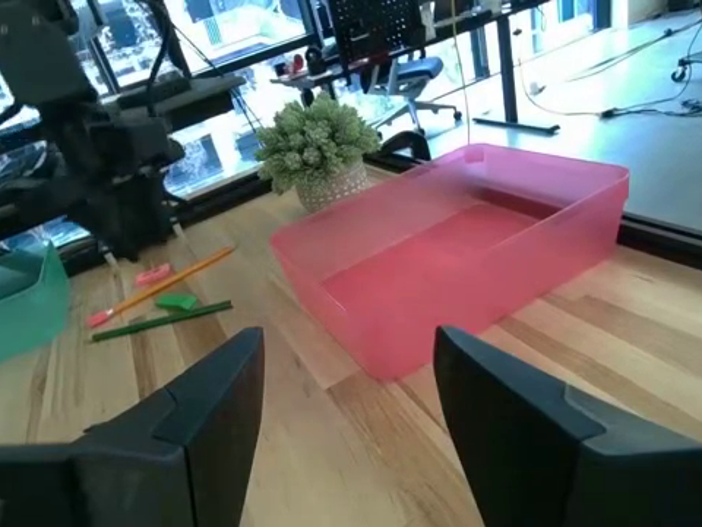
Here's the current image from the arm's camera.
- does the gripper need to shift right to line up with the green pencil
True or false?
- false
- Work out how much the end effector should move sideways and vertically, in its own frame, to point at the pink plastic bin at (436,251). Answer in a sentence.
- In the end effector's frame, pointing the fingers straight at the pink plastic bin at (436,251) calls for a shift of 11 cm to the right and 10 cm down.
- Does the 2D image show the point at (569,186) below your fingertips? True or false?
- False.
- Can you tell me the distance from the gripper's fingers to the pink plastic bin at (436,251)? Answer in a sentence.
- From the fingertips, the distance to the pink plastic bin comes to 38 cm.
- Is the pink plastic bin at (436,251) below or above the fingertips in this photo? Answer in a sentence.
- In the photo, the pink plastic bin at (436,251) is above the fingertips.
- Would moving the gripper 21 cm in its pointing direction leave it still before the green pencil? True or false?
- true
